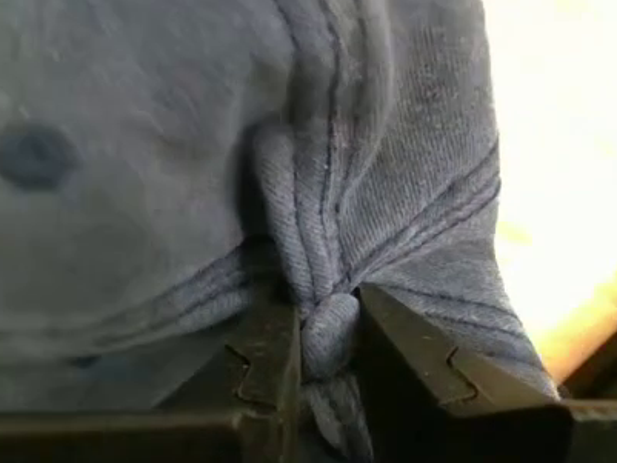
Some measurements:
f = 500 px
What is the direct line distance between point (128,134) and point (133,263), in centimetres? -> 3 cm
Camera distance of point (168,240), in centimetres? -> 12 cm
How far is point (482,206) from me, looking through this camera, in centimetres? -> 12 cm
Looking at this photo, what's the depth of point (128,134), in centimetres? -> 11 cm
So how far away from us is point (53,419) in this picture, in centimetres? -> 3 cm
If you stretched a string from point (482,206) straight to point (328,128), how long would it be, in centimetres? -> 4 cm
